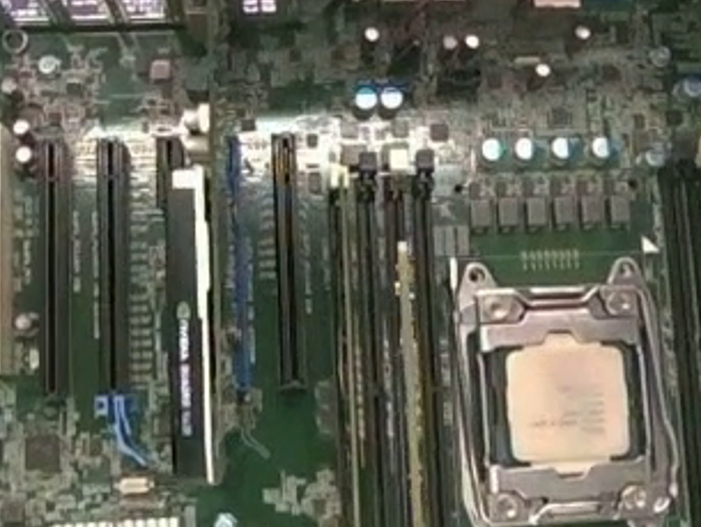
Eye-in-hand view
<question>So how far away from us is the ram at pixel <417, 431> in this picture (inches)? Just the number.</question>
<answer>12.6</answer>
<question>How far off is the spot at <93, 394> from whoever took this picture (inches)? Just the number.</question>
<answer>12.5</answer>
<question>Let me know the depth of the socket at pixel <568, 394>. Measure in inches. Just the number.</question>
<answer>12.6</answer>
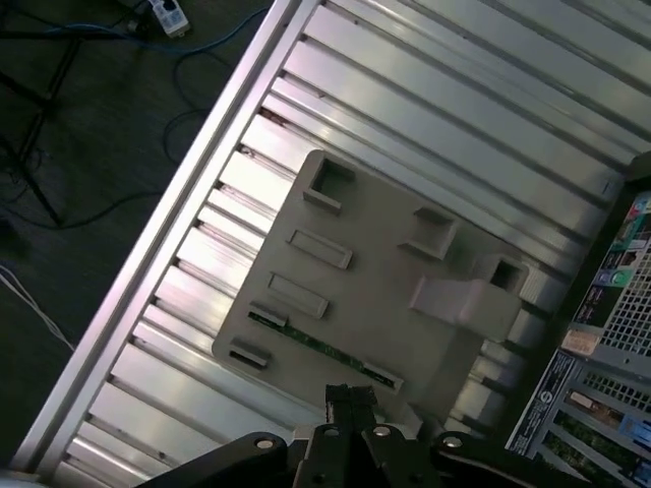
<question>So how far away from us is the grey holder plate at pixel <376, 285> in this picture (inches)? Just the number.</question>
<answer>14.1</answer>
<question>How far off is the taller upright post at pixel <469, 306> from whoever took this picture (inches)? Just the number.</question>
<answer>8.9</answer>
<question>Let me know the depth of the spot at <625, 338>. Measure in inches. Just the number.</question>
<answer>11.5</answer>
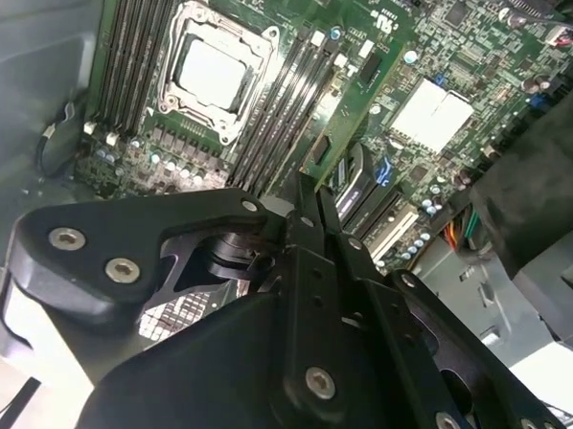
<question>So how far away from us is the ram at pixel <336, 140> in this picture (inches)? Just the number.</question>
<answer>7.0</answer>
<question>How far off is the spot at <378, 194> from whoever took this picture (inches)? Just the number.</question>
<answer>13.1</answer>
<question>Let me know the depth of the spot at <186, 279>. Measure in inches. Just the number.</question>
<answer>4.1</answer>
